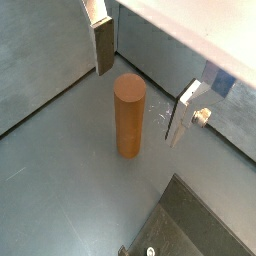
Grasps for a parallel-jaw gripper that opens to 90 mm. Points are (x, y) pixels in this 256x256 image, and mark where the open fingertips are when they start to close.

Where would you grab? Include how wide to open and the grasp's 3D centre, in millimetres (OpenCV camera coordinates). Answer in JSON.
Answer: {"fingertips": [[106, 108], [151, 110]], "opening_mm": 62, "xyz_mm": [6, -21, 218]}

